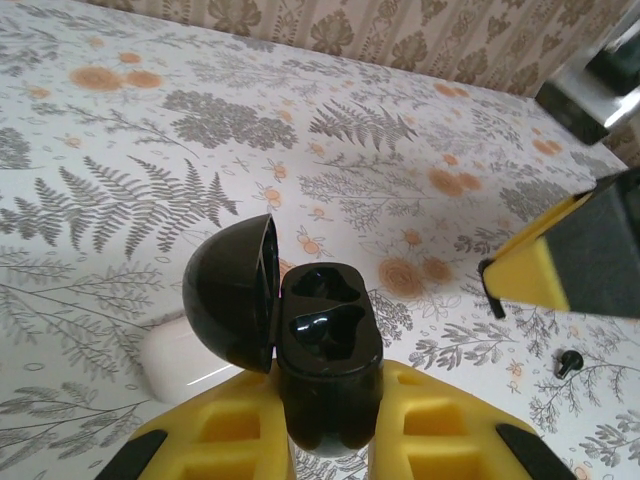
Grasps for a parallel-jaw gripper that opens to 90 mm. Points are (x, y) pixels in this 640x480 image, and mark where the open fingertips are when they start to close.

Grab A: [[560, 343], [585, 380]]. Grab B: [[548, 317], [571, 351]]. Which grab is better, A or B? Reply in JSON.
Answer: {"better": "A", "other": "misses"}

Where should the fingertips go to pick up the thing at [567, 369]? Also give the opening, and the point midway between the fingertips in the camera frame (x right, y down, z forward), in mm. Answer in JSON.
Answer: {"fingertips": [[549, 342], [583, 387]], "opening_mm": 40, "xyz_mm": [198, 101, 316]}

